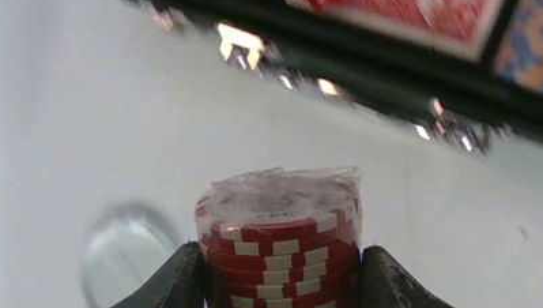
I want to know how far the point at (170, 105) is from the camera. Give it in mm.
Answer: Approx. 324 mm.
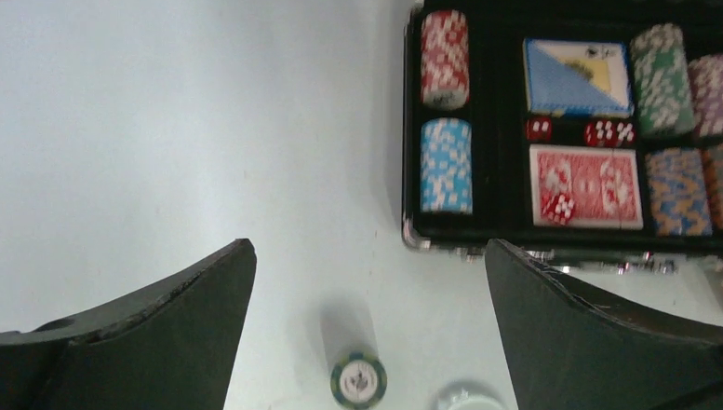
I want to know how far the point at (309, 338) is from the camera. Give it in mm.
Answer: Approx. 317 mm.
